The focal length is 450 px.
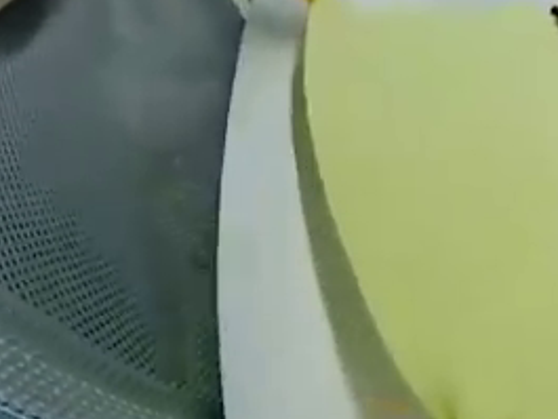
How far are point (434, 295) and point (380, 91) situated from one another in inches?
6.48

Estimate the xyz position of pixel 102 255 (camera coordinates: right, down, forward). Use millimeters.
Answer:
(-77, 17, 179)

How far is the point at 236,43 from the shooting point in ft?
1.332

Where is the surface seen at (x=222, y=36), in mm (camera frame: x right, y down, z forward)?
(-61, -153, 385)

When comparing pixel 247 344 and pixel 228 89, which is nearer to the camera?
pixel 247 344

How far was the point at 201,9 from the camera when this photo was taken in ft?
1.191

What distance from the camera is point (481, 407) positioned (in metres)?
0.139

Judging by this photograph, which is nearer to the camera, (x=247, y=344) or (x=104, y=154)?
(x=247, y=344)

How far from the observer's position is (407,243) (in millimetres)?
200

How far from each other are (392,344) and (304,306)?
43 millimetres

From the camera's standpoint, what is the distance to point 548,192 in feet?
0.670

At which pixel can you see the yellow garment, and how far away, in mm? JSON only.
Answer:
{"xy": [531, 192], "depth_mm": 206}

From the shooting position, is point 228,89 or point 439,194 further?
point 228,89

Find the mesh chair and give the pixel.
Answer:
(47, 171)

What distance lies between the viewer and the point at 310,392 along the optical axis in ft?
0.542

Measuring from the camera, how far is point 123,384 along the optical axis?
147 mm

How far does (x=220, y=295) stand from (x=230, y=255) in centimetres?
2.3

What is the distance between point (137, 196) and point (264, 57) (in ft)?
0.654

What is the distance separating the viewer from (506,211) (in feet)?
0.660
